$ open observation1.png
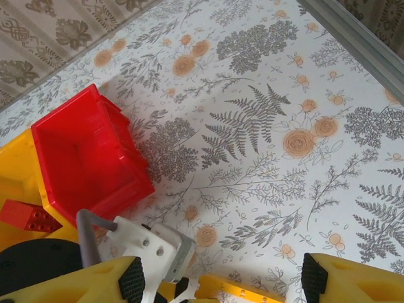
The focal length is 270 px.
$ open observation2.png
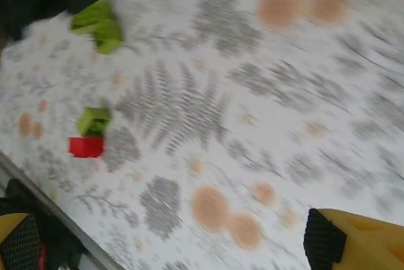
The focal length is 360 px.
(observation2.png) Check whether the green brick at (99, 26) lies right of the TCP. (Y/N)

N.

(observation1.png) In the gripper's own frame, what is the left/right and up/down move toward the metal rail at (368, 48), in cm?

21.2 centimetres to the right and 6.2 centimetres up.

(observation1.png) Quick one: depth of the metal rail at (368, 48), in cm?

37.4 centimetres.

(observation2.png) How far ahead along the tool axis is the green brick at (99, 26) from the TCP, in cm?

36.5 centimetres.

